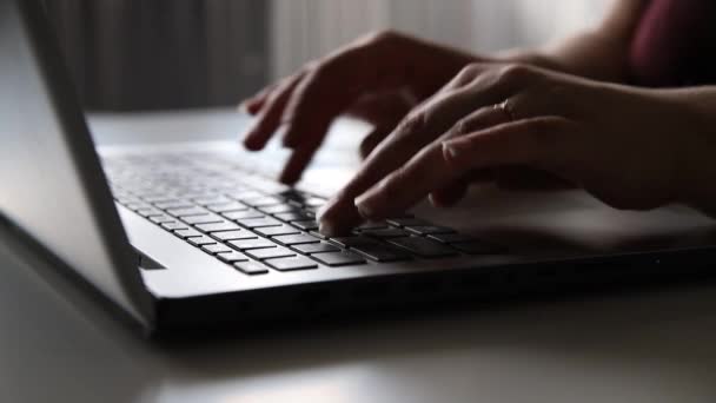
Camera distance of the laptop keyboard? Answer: 80.7 centimeters
